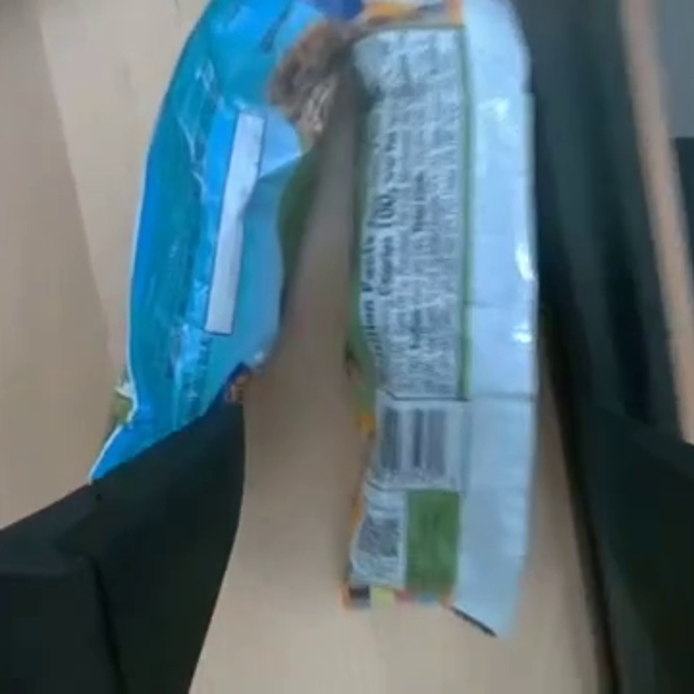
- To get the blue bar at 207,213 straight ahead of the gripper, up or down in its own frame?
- up
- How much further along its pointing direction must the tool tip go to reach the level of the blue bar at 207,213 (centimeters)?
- 2.1 centimeters
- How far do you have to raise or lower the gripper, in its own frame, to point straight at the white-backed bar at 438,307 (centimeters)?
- up 2.0 centimeters
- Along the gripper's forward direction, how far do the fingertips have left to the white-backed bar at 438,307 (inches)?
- 0.8 inches
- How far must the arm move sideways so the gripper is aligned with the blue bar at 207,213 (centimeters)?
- left 3.8 centimeters
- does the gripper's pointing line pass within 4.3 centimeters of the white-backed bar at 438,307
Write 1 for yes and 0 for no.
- 1
